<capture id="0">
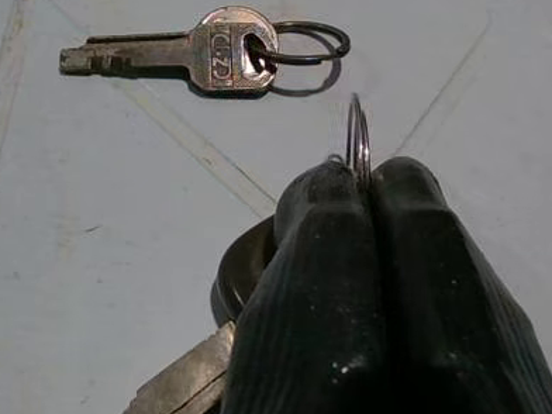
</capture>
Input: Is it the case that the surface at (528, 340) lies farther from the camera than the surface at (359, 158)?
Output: nope
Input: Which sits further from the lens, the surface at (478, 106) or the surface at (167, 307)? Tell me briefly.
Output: The surface at (478, 106) sits farther back.
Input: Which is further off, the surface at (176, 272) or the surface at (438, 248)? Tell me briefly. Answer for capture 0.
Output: That's the surface at (176, 272).
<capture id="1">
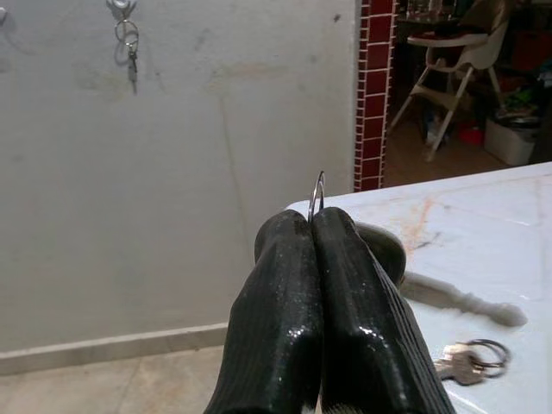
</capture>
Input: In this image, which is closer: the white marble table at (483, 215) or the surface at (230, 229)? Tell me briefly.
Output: The white marble table at (483, 215) is nearer the lens.
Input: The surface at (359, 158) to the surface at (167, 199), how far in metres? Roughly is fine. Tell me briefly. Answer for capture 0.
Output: It comes to 0.04 m.
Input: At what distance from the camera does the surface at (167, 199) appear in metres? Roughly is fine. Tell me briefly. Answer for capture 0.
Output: Looks like 0.12 m.
